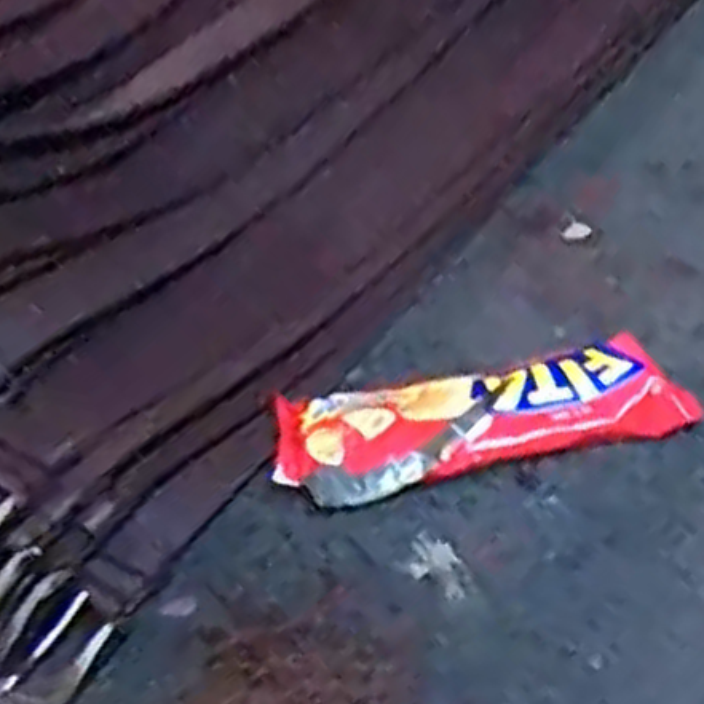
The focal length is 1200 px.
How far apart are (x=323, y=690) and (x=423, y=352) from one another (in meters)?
0.19

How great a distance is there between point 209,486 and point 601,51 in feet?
1.14

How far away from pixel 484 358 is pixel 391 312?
0.162 feet

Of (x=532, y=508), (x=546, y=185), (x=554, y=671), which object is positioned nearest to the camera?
(x=554, y=671)

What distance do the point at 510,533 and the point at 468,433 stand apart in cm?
4.6

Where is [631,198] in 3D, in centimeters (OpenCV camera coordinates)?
(14.1, -7.7, 59.9)

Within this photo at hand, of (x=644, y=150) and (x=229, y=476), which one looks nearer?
(x=229, y=476)

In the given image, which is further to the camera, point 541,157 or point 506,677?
point 541,157

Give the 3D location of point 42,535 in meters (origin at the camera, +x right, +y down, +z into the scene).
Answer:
(-0.115, 0.069, 0.459)

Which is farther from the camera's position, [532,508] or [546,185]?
[546,185]

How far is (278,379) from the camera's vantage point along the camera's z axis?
53.8cm

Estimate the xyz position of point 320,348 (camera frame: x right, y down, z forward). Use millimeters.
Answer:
(-14, -1, 558)

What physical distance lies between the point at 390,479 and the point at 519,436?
57 mm

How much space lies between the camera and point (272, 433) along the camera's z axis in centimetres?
51.7

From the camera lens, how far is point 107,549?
471 mm

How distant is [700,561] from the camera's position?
0.46 meters

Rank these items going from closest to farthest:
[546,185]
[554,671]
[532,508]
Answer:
1. [554,671]
2. [532,508]
3. [546,185]

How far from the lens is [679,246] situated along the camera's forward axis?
574 millimetres

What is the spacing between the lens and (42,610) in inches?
17.98

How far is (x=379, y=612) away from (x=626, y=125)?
0.31m

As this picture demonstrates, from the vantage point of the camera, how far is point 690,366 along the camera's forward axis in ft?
1.72

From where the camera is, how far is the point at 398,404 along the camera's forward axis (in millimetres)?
503

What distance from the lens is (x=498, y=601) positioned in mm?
463
